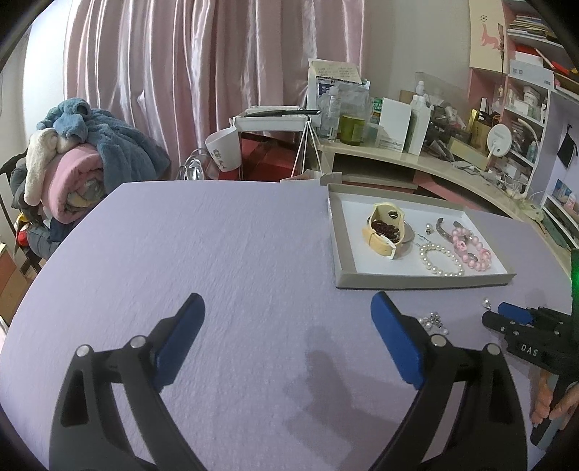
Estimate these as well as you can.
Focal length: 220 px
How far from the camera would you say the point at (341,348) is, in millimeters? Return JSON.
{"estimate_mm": 170}
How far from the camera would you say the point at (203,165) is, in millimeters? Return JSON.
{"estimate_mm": 782}
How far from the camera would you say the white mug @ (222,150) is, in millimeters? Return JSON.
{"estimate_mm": 543}
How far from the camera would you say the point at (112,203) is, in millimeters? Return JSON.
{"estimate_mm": 342}
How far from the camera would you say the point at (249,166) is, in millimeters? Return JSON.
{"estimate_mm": 661}
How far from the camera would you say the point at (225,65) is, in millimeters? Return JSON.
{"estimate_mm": 717}
